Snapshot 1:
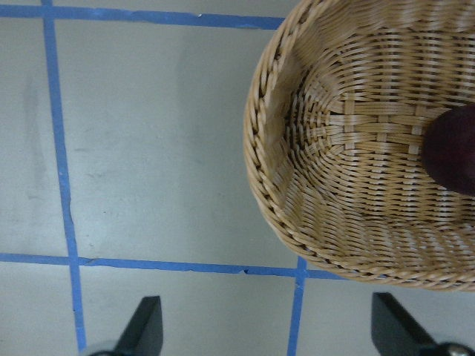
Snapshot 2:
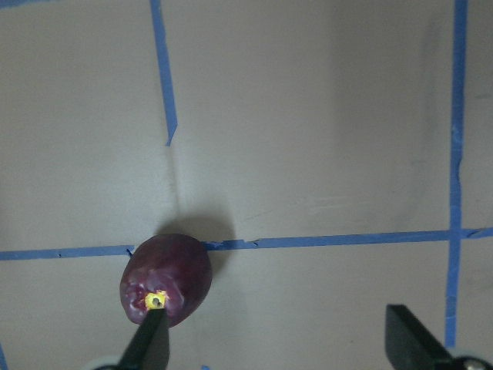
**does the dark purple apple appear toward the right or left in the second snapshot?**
left

